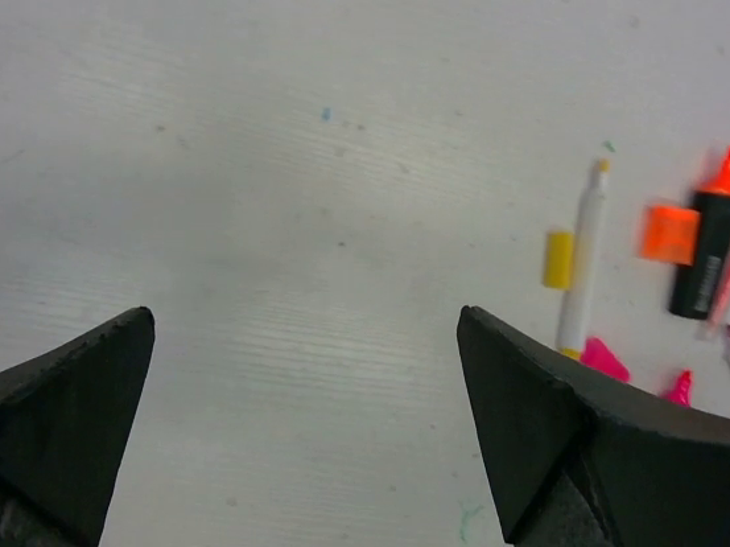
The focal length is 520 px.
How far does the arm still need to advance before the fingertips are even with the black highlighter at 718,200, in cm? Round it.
12 cm
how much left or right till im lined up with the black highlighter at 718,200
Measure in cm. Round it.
Right by 22 cm
